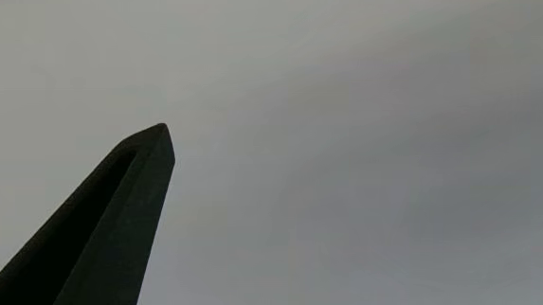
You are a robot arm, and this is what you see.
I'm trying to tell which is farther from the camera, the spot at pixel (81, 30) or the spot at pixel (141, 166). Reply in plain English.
Of the spot at pixel (81, 30) and the spot at pixel (141, 166), the more remote from the camera is the spot at pixel (81, 30).
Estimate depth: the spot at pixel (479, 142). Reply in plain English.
The z-distance from the camera to the spot at pixel (479, 142) is 29.4 centimetres.
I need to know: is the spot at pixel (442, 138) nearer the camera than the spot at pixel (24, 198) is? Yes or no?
yes
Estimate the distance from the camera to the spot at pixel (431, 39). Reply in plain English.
Relative to the camera, the spot at pixel (431, 39) sits at a depth of 28.6 centimetres.
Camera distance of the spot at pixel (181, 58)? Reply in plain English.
The scene depth at the spot at pixel (181, 58) is 30.9 centimetres.
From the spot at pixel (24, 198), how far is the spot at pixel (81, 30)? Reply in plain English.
From the spot at pixel (24, 198) to the spot at pixel (81, 30) it is 9.7 centimetres.
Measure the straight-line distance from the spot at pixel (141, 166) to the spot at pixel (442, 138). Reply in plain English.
distance from the spot at pixel (141, 166) to the spot at pixel (442, 138) is roughly 21.3 centimetres
